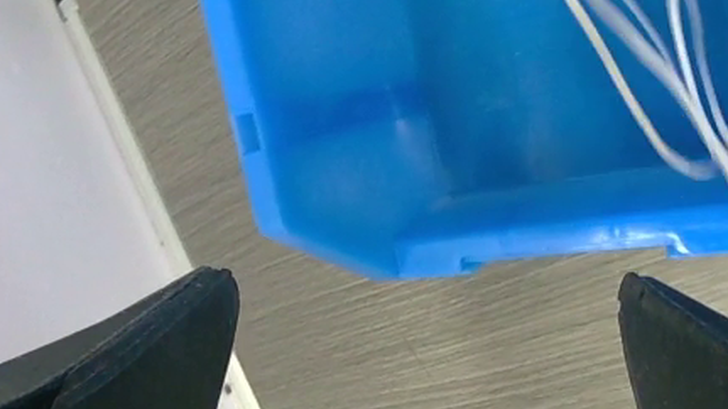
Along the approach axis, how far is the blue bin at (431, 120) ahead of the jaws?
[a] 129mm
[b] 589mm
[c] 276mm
[a]
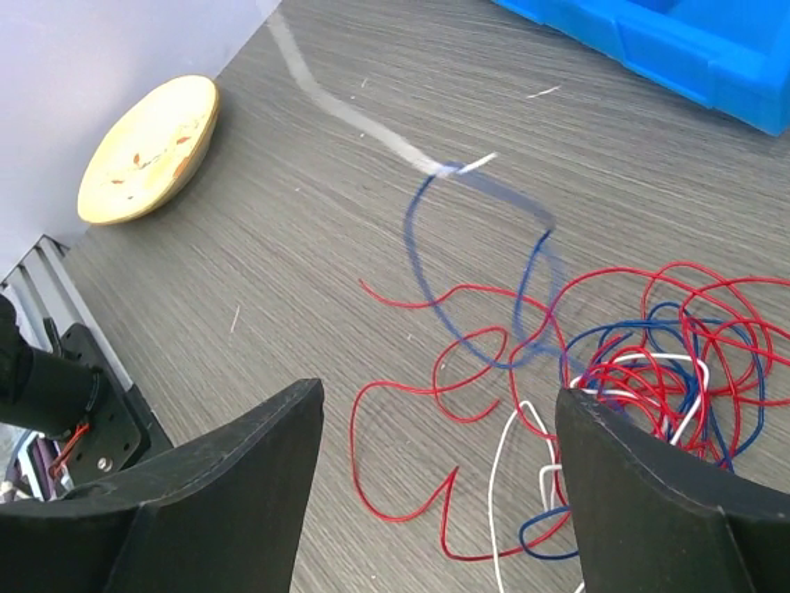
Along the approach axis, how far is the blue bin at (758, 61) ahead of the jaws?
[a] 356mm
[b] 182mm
[b]
